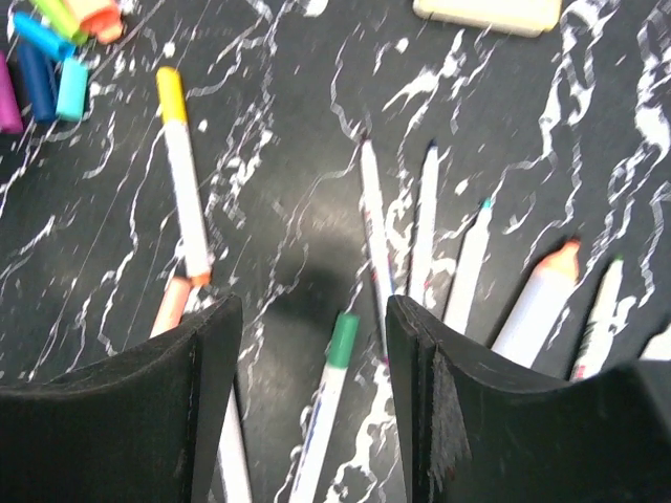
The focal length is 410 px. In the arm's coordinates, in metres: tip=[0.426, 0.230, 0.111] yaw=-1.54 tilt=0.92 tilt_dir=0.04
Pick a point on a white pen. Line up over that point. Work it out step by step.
White pen: at (425, 220)
Spot straight below the gripper: (321, 290)
Error right in the image ≈ 0.059 m
Error up in the image ≈ 0.040 m
Image right, in the arm's axes = (cos(yaw), sin(yaw)) = (cos(-1.54), sin(-1.54)) = (0.031, -1.000)
Image up, in the arm's axes = (-sin(yaw), cos(yaw)) = (1.000, 0.031)
Move = error right × image right + error up × image up = 0.059 × (0.031, -1.000) + 0.040 × (1.000, 0.031) = (0.042, -0.058) m
Goal = tip + move = (0.426, 0.230) + (0.042, -0.058) = (0.468, 0.172) m
Length of the move = √(0.042² + (-0.058)²) = 0.072 m
Already lined up (within 0.02 m)? 0.072 ≥ 0.02, so no
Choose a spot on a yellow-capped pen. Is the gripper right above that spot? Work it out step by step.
Yellow-capped pen: at (171, 94)
Spot straight below the gripper: (321, 290)
Error right in the image ≈ -0.084 m
Error up in the image ≈ 0.111 m
Image right, in the arm's axes = (cos(yaw), sin(yaw)) = (cos(-1.54), sin(-1.54)) = (0.031, -1.000)
Image up, in the arm's axes = (-sin(yaw), cos(yaw)) = (1.000, 0.031)
Move = error right × image right + error up × image up = -0.084 × (0.031, -1.000) + 0.111 × (1.000, 0.031) = (0.108, 0.087) m
Goal = tip + move = (0.426, 0.230) + (0.108, 0.087) = (0.534, 0.317) m
Length of the move = √(0.108² + 0.087²) = 0.139 m
Lined up (within 0.02 m)? 0.139 ≥ 0.02, so no
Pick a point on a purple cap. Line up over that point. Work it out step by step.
Purple cap: at (11, 115)
Spot straight below the gripper: (321, 290)
Error right in the image ≈ -0.174 m
Error up in the image ≈ 0.099 m
Image right, in the arm's axes = (cos(yaw), sin(yaw)) = (cos(-1.54), sin(-1.54)) = (0.031, -1.000)
Image up, in the arm's axes = (-sin(yaw), cos(yaw)) = (1.000, 0.031)
Move = error right × image right + error up × image up = -0.174 × (0.031, -1.000) + 0.099 × (1.000, 0.031) = (0.094, 0.177) m
Goal = tip + move = (0.426, 0.230) + (0.094, 0.177) = (0.520, 0.407) m
Length of the move = √(0.094² + 0.177²) = 0.200 m
Already lined up (within 0.02 m)? 0.200 ≥ 0.02, so no
